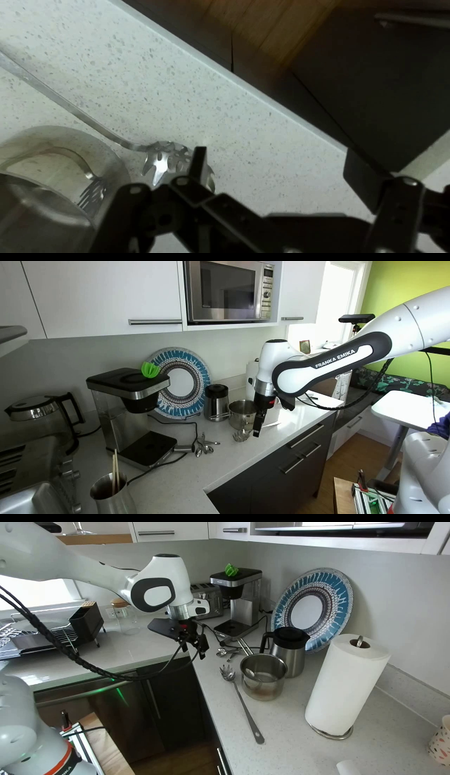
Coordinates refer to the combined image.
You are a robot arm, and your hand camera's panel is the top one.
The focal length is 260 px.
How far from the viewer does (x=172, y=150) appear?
296 mm

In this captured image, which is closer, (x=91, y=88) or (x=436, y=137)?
(x=91, y=88)

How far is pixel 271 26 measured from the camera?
1102mm

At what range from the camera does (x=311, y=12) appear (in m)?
1.08

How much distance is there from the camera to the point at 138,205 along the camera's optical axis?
9.7 centimetres

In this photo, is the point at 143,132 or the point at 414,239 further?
the point at 143,132

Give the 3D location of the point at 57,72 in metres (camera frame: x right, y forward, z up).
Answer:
(-0.184, 0.281, 0.060)

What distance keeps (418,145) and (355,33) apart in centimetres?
50.1

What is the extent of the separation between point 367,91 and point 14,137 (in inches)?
23.83

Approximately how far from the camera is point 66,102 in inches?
11.14

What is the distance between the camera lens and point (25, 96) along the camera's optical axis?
297 millimetres

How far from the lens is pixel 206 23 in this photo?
2.556 feet

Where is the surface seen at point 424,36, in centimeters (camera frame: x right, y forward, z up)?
(38.2, 50.0, 17.7)

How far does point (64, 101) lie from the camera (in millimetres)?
282

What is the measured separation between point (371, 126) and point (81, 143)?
1.570 ft

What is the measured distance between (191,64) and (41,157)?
0.19m
